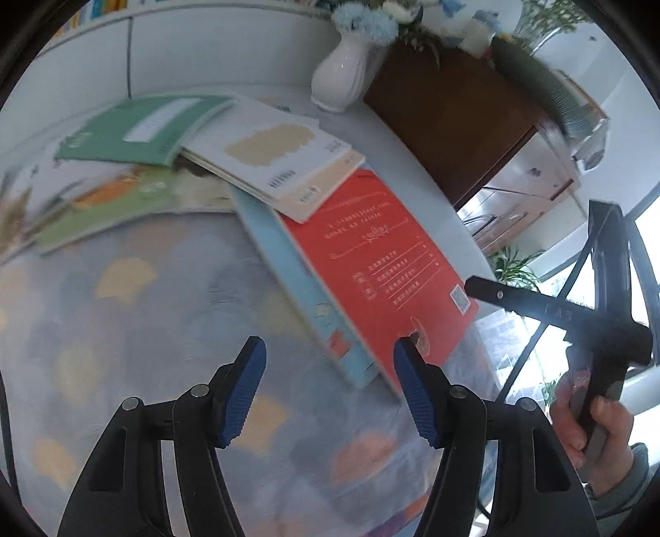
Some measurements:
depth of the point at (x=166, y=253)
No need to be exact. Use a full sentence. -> The image puts the point at (x=166, y=253) at a depth of 7 in.
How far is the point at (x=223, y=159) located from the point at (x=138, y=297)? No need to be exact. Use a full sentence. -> The point at (x=223, y=159) and the point at (x=138, y=297) sit about 6 in from each other.
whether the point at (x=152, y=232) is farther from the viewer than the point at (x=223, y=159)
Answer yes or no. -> no
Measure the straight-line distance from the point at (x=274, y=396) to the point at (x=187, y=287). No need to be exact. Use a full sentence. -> The distance of the point at (x=274, y=396) from the point at (x=187, y=287) is about 4 in.
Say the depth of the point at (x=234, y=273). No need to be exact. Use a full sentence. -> The point at (x=234, y=273) is at a depth of 8 in.
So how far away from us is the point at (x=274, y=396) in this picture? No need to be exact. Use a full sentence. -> As far as I can tell, the point at (x=274, y=396) is 6 in from the camera.
